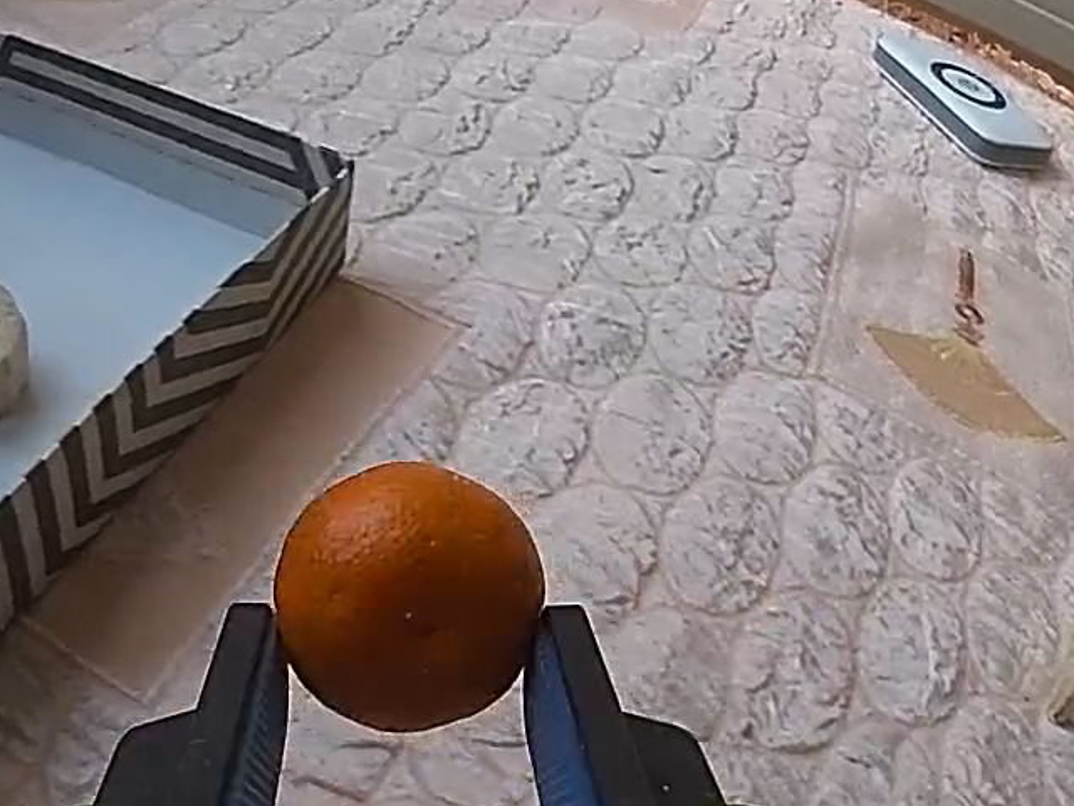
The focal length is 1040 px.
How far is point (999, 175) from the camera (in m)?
0.403
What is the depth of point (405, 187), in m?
0.323
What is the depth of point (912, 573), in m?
0.239
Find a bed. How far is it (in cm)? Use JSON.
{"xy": [715, 361], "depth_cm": 28.5}
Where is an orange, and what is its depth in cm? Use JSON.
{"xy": [408, 591], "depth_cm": 10.8}
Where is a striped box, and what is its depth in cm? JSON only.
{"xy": [145, 454], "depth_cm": 22.0}
